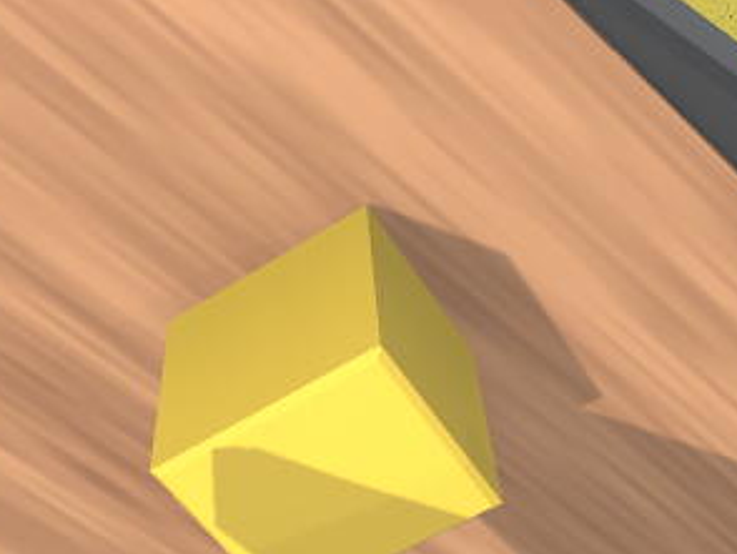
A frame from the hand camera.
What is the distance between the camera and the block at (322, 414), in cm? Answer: 14.7 cm
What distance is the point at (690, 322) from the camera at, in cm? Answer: 18.3 cm
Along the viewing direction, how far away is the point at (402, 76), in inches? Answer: 6.4 in
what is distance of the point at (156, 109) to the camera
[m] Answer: 0.163 m
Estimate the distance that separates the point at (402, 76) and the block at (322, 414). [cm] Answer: 4.2 cm
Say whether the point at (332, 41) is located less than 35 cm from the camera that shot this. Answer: yes
